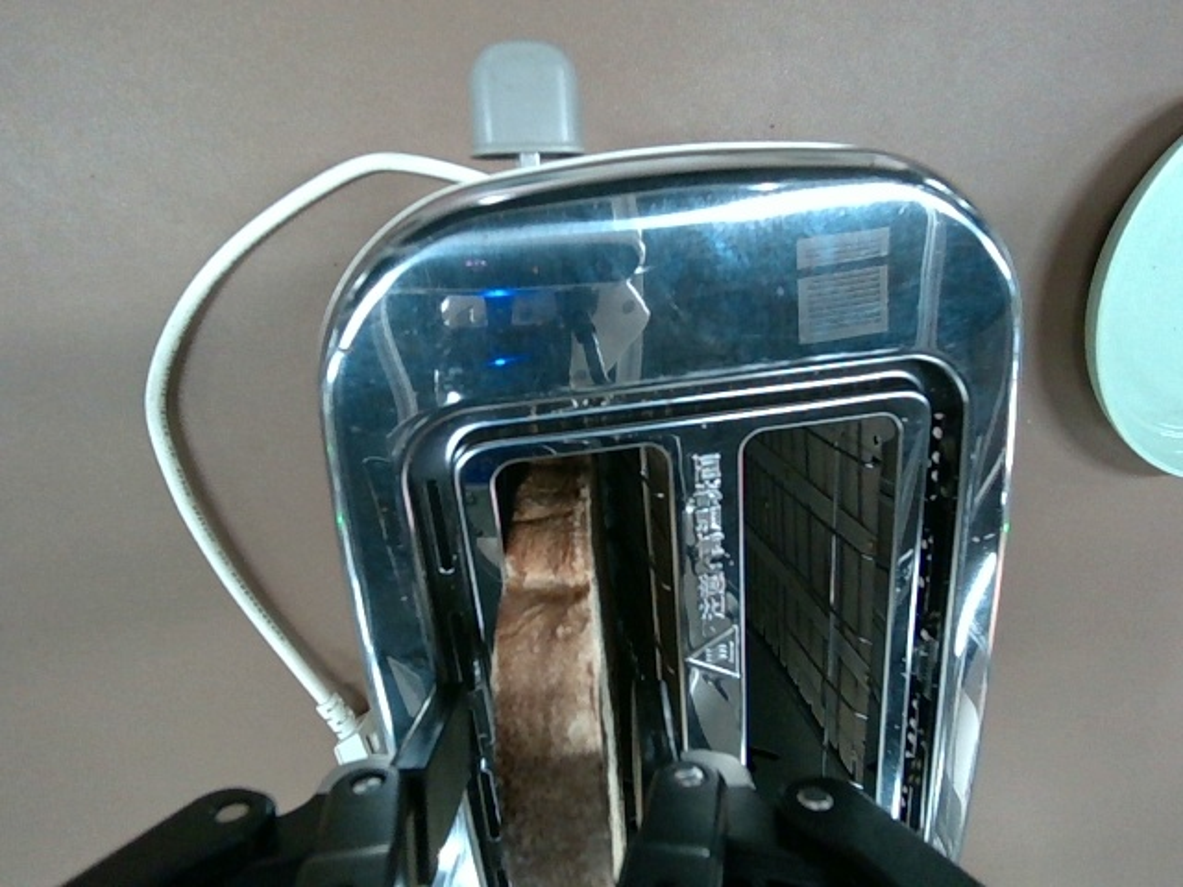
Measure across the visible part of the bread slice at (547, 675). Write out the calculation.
Physical size ≈ 2.1 cm
Endpoints: (492, 681), (607, 670)
Apparent size = sqrt((607 - 492)^2 + (681 - 670)^2) = 116 px
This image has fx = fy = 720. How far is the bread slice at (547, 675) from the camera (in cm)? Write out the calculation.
Depth = focal length * physical size / apparent size = 720 * 2.1 / 116 = 13.0 cm
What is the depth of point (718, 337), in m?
0.138
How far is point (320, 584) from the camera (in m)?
0.337
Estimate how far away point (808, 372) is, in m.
0.144
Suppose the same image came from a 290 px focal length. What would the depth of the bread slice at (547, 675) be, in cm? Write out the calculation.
Depth = focal length * physical size / apparent size = 290 * 2.1 / 116 = 5.2 cm
